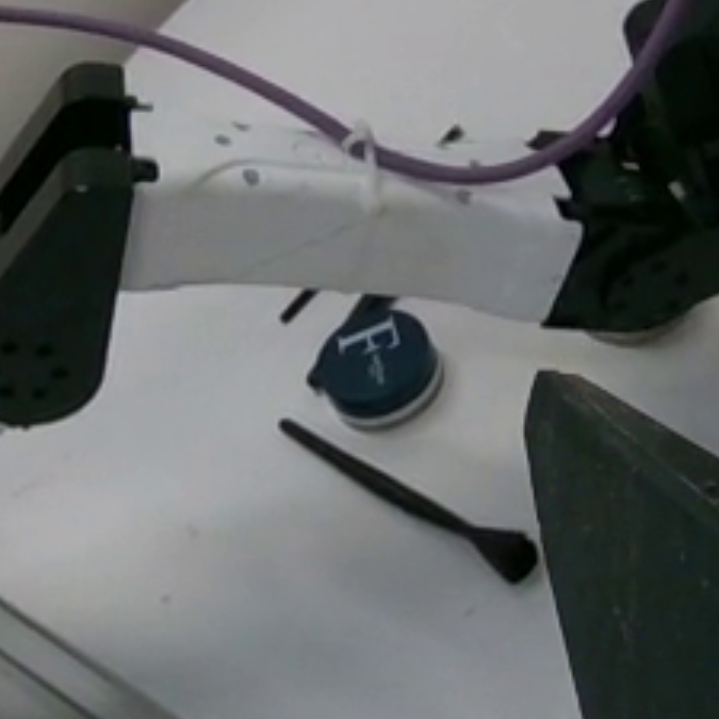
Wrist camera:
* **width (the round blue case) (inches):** 2.5
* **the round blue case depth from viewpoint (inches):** 25.8
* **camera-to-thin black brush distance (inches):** 24.0
